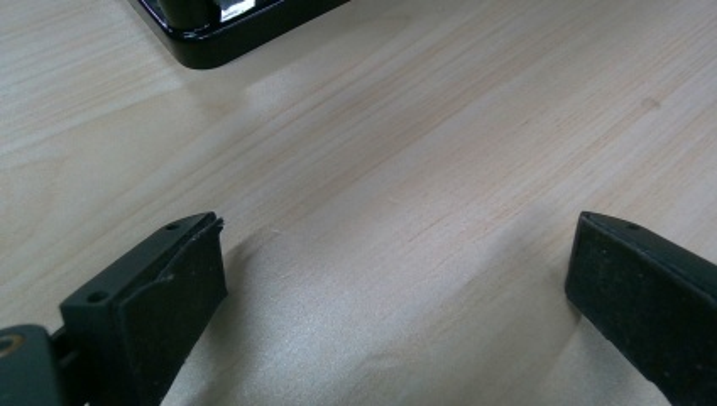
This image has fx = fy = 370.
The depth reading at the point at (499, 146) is 12 centimeters.
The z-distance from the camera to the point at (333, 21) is 14 centimeters.
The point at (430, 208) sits 11 centimeters from the camera.
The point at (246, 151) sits 12 centimeters from the camera.
